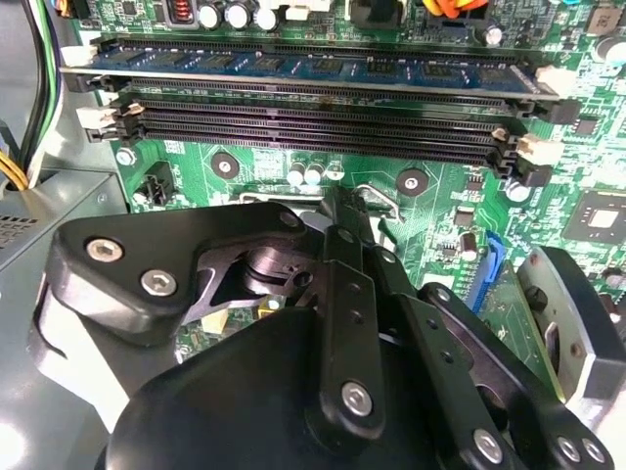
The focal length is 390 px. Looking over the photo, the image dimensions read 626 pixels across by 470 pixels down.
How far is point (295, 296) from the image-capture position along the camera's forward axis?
4.36 inches

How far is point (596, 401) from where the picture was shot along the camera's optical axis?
0.101 metres

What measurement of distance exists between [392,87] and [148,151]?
0.364ft

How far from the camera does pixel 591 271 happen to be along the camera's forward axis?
160 millimetres

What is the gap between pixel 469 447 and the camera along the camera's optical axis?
0.064m

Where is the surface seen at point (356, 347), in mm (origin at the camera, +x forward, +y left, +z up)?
(75, -9, -22)

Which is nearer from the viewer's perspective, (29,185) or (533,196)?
(533,196)

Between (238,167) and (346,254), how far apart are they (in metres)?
0.072

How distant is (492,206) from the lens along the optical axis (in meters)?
0.151

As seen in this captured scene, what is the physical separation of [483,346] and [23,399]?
0.162 metres

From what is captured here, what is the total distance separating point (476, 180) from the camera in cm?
14.6

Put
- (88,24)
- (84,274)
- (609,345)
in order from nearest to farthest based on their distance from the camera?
1. (84,274)
2. (609,345)
3. (88,24)

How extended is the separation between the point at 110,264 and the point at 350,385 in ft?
0.159

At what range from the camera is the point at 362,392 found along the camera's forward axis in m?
0.065

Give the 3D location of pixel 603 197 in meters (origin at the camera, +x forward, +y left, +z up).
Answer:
(0.140, -0.106, 0.013)

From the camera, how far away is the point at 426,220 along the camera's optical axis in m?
0.161

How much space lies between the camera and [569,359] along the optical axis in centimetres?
10.5

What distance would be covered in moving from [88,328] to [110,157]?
0.133 m

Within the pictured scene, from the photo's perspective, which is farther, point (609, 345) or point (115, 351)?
point (609, 345)

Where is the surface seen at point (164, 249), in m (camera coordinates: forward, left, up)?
(0.080, 0.031, -0.003)

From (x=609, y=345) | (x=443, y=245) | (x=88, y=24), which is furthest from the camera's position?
(x=443, y=245)

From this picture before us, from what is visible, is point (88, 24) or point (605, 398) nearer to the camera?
point (605, 398)
